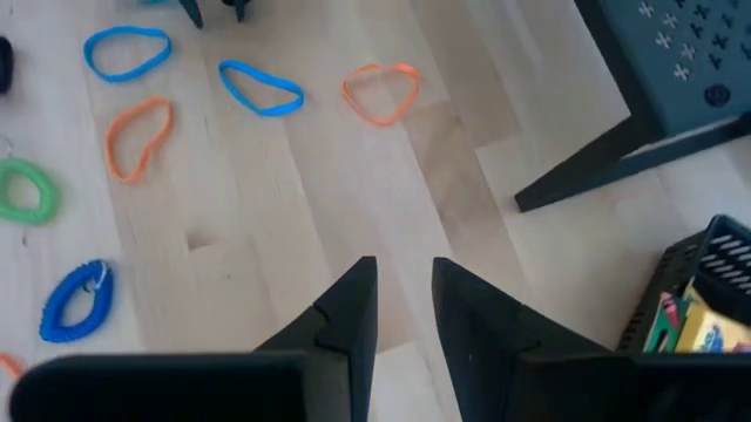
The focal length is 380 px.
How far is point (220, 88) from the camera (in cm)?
31.2
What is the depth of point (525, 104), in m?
0.324
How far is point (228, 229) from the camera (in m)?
0.288
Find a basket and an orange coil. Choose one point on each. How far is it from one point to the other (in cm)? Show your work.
Basket: at (721, 247), depth ≈ 27.1 cm
Orange coil: at (155, 101), depth ≈ 30.6 cm
Difference in the image plane ≈ 44.0 cm
Depth difference = 30.6 - 27.1 = 3.5 cm
Straight-line distance = √(difference in the image plane² + depth difference²) = √(44.0² + 3.5²) = 44.1 cm
